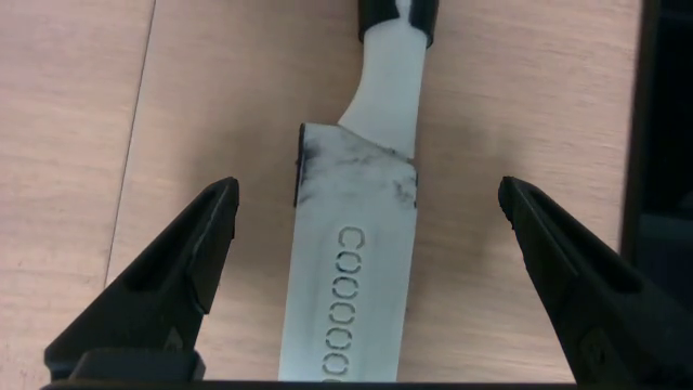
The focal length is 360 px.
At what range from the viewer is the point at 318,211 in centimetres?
12.1

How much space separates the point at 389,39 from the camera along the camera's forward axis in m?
0.130

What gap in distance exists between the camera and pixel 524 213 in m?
0.116

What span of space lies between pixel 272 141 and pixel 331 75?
0.037 m

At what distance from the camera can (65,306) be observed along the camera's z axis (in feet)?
0.449

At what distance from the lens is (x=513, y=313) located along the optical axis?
0.141 meters

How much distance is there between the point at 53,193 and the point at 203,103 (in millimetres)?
68

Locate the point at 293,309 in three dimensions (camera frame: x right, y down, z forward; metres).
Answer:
(-0.017, 0.039, 0.121)

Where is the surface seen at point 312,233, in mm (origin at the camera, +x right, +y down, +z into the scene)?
(-11, 13, 121)

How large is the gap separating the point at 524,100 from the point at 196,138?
0.136 metres

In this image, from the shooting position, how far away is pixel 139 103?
0.467 ft

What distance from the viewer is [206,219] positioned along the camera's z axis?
0.103 metres

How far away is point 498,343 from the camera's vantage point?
14.0 cm

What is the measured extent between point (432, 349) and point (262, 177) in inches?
3.77

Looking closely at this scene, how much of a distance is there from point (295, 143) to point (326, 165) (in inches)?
1.09

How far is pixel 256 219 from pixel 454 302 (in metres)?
0.085

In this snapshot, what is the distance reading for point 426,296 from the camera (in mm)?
140

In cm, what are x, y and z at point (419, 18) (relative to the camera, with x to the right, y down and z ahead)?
(2.8, -6.5, 13.1)
